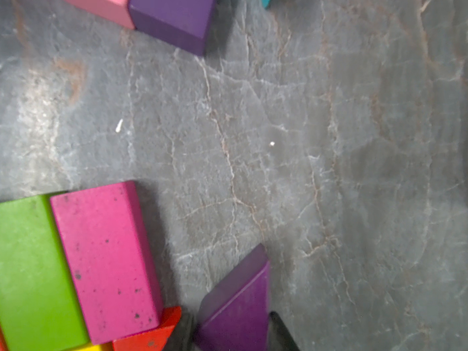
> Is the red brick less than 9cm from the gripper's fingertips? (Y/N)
Y.
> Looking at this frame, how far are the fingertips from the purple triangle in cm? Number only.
1.1
